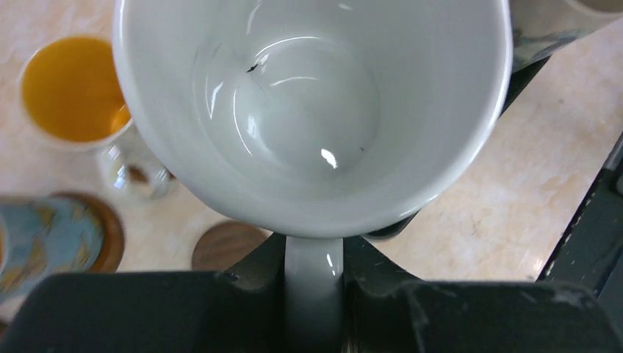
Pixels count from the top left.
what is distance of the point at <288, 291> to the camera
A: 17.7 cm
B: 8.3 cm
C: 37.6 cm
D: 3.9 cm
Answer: B
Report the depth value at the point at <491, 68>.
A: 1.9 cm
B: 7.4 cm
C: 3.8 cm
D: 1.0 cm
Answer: B
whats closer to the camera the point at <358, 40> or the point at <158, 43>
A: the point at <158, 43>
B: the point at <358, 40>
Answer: A
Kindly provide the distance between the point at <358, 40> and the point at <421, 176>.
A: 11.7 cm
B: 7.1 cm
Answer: B
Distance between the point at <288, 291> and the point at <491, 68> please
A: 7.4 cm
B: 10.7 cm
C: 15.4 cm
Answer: A
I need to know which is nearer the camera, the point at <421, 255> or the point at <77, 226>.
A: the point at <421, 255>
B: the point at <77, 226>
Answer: B
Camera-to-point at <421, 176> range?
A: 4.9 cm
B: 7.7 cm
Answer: B
